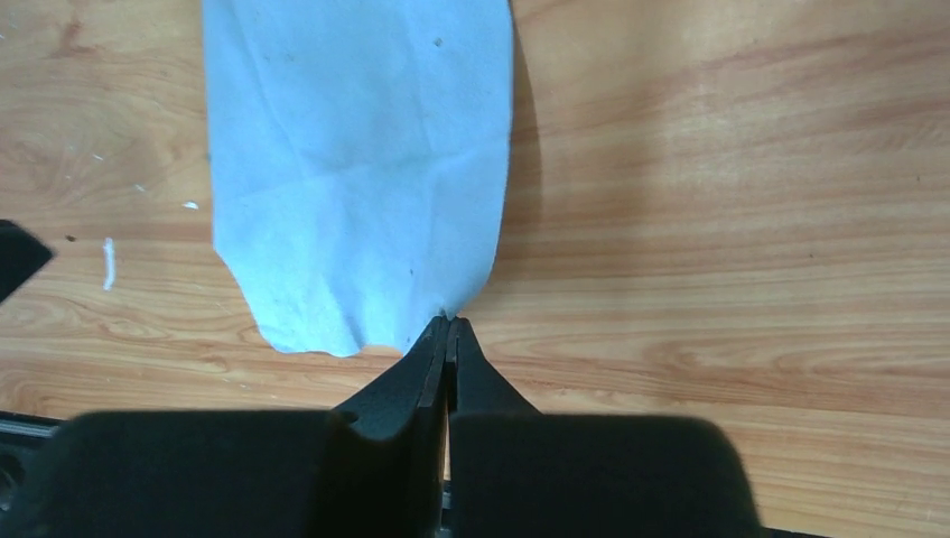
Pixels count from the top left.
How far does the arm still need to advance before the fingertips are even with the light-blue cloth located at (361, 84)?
I'd say 0.058 m.
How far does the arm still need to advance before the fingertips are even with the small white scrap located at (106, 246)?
I'd say 0.070 m.
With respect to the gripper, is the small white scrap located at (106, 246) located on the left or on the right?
It's left for the small white scrap located at (106, 246).
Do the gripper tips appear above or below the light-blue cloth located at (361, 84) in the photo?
In the photo, the gripper tips are below the light-blue cloth located at (361, 84).
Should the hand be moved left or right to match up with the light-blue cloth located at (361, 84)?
Should be left.
